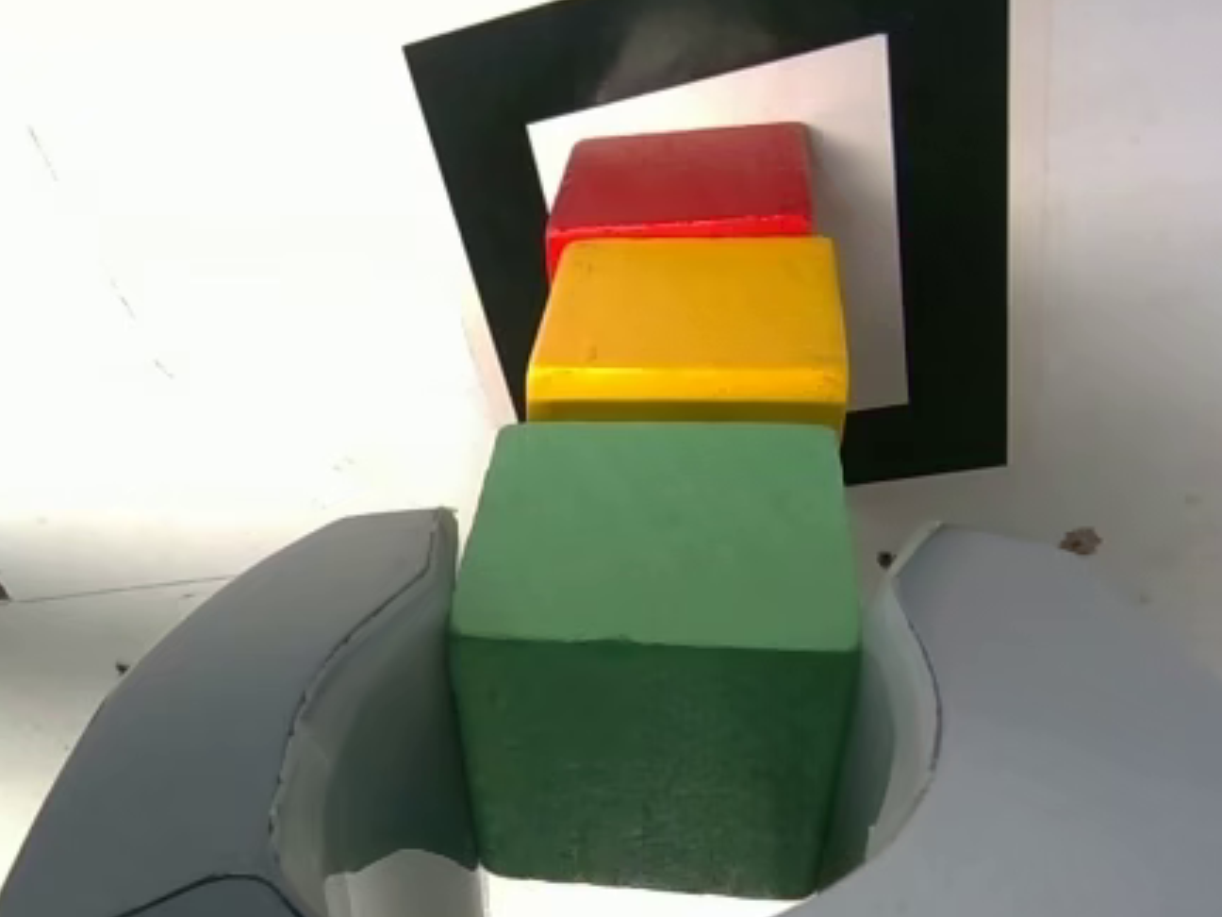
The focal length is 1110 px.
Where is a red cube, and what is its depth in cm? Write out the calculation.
Location: (717, 182)
Endpoints: (554, 210), (808, 168)
Size in the image = √((808 − 554)² + (210 − 168)²) = 257 px
Real size ≈ 4.1 cm
Depth = focal length × real size ÷ size in the image = 1110 × 4.1 ÷ 257 = 17.7 cm
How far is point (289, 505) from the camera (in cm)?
27.1
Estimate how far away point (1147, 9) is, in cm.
16.9
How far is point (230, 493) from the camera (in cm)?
27.3
